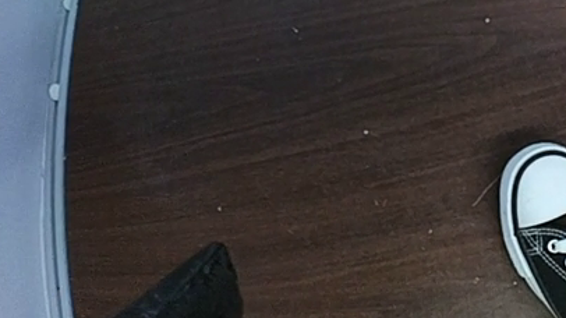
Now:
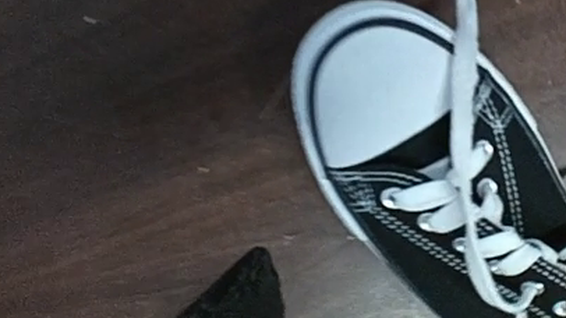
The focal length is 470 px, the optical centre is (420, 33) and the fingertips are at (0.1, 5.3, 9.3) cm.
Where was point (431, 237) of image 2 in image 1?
out of view
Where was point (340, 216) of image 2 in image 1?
[515, 263]
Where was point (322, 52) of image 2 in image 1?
[522, 165]
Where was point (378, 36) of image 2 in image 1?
[552, 159]
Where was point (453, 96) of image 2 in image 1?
out of view
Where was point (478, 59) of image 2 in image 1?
out of view
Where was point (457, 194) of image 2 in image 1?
out of view
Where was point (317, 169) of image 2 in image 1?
[509, 230]
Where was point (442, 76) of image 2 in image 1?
out of view
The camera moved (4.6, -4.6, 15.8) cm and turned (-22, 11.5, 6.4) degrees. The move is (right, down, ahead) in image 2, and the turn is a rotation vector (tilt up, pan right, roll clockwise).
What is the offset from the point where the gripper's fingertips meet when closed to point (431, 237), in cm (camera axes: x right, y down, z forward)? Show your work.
Same point in image 1: out of view, so can't triangulate
Estimated depth ~ 17.1 cm
Right of the camera ~ 0.4 cm
Down from the camera ~ 7.9 cm
From the fingertips = (right, down, depth) - fingertips = (0.4, 7.9, 17.1) - (0.1, 5.3, 9.3) = (0.3, 2.6, 7.8) cm
Between the fingers? no
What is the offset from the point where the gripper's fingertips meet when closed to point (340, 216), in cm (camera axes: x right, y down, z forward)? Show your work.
Same point in image 1: (515, 263)
Lens distortion: too large to triangulate
Estimated depth ~ 18.1 cm
Right of the camera ~ -3.3 cm
Down from the camera ~ 7.5 cm
From the fingertips = (right, down, depth) - fingertips = (-3.3, 7.5, 18.1) - (0.1, 5.3, 9.3) = (-3.4, 2.2, 8.8) cm
Between the fingers? no
